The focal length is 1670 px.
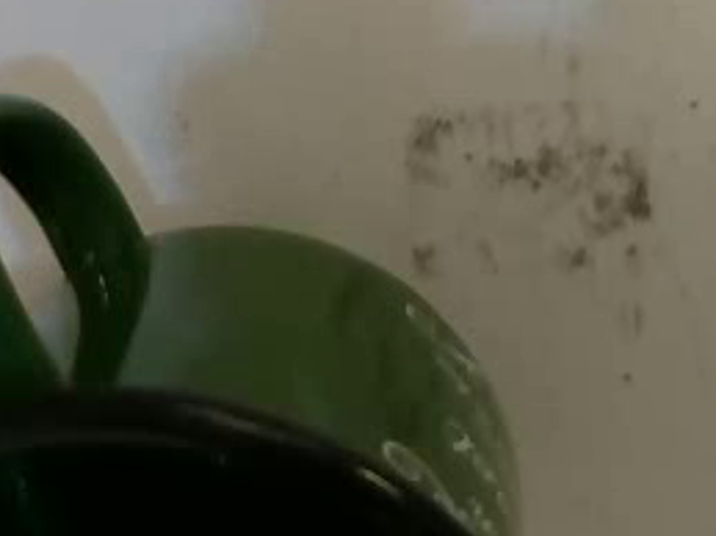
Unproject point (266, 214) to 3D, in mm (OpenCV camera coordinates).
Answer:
(-13, -8, 248)

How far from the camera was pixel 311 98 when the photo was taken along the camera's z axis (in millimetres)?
242

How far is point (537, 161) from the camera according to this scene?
24.2cm

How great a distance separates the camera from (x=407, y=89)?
240 mm

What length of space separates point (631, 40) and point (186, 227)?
0.223 feet

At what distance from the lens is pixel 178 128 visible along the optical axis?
0.246 meters

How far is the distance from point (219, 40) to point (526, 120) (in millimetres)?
45

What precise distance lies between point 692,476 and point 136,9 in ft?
0.353

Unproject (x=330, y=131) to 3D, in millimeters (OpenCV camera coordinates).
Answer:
(-4, -20, 244)

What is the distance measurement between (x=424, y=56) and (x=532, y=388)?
53 millimetres

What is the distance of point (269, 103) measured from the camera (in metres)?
0.243

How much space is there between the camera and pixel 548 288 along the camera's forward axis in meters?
0.248

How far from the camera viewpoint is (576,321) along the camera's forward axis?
0.249 meters

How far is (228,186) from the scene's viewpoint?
248mm

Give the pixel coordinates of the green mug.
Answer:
(349, 346)
